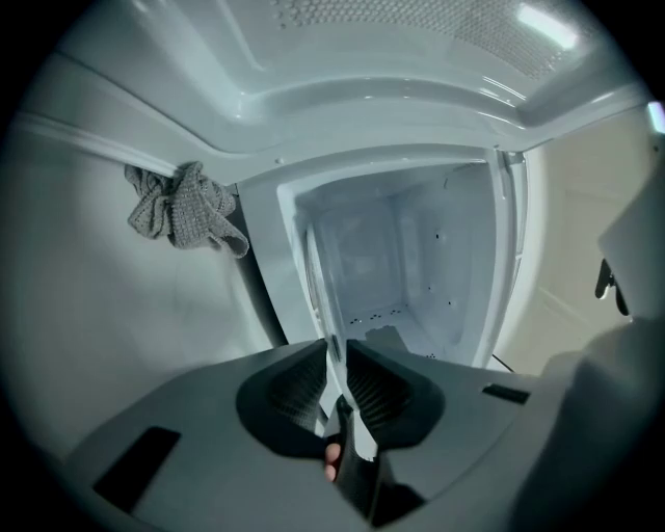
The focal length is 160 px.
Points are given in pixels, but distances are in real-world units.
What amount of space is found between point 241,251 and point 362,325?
317 mm

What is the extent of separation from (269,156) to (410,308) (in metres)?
0.38

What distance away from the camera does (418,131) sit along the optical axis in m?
0.07

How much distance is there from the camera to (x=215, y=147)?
0.04m

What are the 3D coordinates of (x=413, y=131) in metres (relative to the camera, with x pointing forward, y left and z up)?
(0.066, -0.043, 0.074)

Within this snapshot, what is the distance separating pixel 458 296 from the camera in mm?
185

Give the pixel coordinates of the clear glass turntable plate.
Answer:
[320,286]

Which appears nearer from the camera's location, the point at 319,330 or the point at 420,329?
the point at 319,330

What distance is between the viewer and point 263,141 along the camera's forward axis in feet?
0.18

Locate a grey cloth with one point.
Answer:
[182,203]

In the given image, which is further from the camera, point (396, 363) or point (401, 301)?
point (401, 301)

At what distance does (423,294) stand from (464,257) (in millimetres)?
161

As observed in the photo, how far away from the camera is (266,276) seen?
4.37 inches

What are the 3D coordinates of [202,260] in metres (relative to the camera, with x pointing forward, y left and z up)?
(0.075, 0.076, 0.002)

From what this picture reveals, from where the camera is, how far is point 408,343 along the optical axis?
272mm

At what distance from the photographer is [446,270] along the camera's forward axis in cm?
21.1

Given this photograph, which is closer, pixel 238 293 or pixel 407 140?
pixel 407 140

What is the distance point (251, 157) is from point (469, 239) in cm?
21.2

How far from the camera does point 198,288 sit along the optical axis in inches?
2.72
